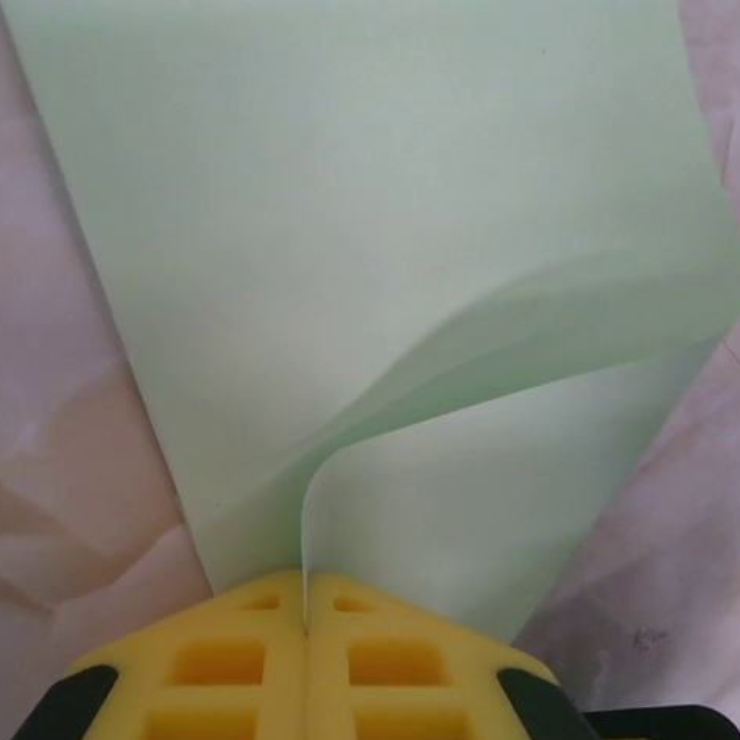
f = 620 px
1. The gripper should point straight at the pale mint-green paper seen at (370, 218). How far must it move in each in-plane direction? [millimetres]
8mm right, 54mm up
2. How much reach is still needed along the approach axis to get level with the pale mint-green paper? [millimetres]
18mm
